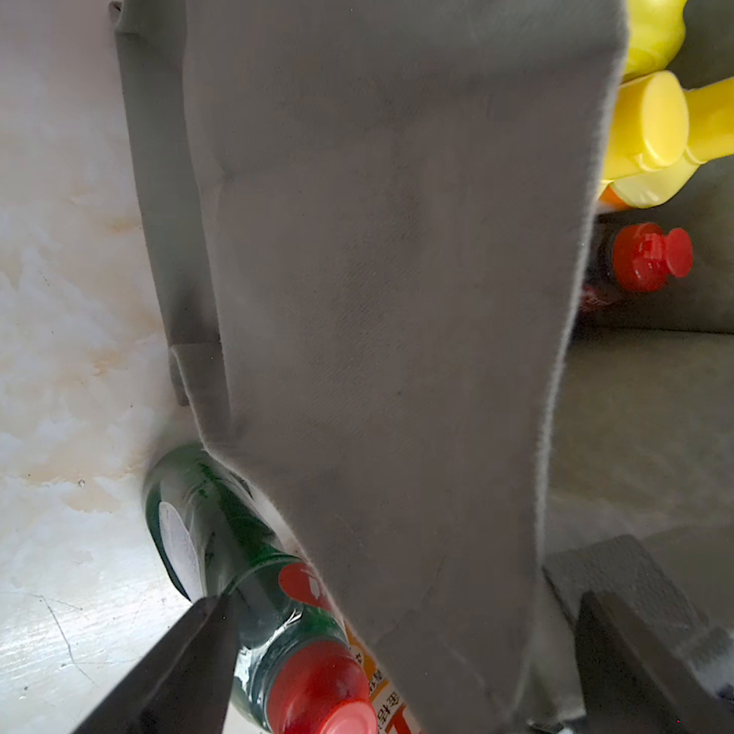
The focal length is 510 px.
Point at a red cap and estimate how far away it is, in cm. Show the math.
Position in the image: (317, 710)
Edges: (271, 729), (368, 697)
Apparent span = sqrt((368 - 271)^2 + (729 - 697)^2) = 102 px
True span ≈ 3.0 cm
Depth = focal length * true span / apparent span = 510 * 3.0 / 102 = 15.0 cm
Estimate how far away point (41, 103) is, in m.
0.26
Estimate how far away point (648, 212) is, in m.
0.26
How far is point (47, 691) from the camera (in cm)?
27.7
